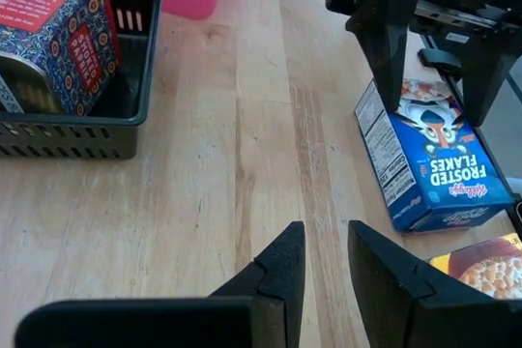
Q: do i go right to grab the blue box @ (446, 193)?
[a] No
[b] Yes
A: b
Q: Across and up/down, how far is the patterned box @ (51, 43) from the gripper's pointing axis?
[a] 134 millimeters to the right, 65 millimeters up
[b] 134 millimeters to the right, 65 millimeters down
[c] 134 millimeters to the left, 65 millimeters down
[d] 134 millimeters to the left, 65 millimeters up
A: d
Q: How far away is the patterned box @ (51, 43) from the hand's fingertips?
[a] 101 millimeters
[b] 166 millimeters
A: b
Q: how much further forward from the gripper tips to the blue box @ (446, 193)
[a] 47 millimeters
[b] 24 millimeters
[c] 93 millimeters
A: c
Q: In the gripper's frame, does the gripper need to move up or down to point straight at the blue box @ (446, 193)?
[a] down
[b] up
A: a
